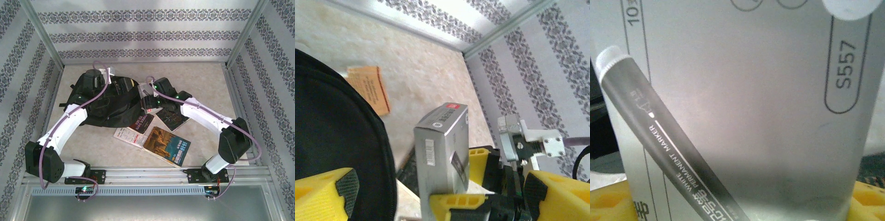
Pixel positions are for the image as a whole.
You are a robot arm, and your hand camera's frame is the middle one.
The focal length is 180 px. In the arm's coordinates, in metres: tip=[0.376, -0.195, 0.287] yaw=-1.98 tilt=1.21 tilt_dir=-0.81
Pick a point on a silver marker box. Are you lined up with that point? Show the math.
Silver marker box: pixel (442, 152)
Spot straight below the gripper: (302, 209)
Offset right in the image ~ 0.048 m
Offset up in the image ~ 0.039 m
Image right, in the arm's axes = (cos(yaw), sin(yaw)) = (cos(-1.98), sin(-1.98)) = (-0.398, -0.917)
Image up, in the arm's axes = (-sin(yaw), cos(yaw)) = (0.917, -0.398)
Move = offset right * image right + offset up * image up = 0.048 * (-0.398, -0.917) + 0.039 * (0.917, -0.398) = (0.017, -0.060) m
Goal = tip + move = (0.376, -0.195) + (0.017, -0.060) = (0.393, -0.255) m
Length of the move = sqrt(0.017**2 + (-0.060)**2) = 0.062 m
Lined up (within 0.02 m)? 0.062 >= 0.02, so no
